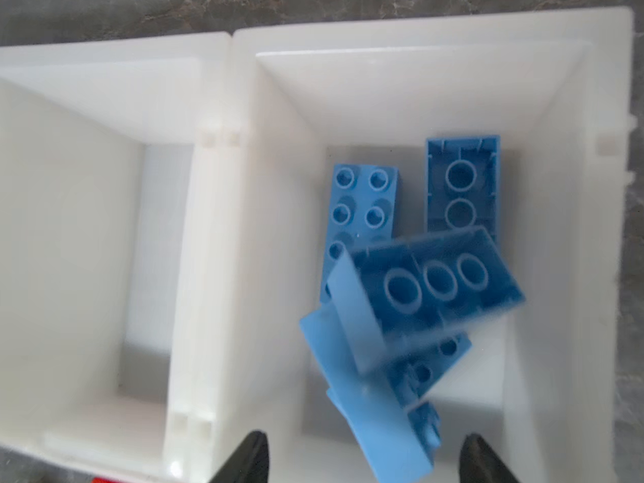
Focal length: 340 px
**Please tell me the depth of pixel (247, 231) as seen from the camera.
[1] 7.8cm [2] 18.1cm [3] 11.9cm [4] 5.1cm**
[3]

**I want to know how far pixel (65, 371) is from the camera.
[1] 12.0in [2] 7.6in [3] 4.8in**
[2]

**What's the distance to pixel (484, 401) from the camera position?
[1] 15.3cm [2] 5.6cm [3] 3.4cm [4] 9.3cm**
[1]

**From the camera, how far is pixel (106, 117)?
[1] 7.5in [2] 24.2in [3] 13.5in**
[1]

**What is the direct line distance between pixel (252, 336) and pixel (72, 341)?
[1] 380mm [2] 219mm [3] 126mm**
[3]

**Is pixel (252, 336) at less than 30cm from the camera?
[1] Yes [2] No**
[1]

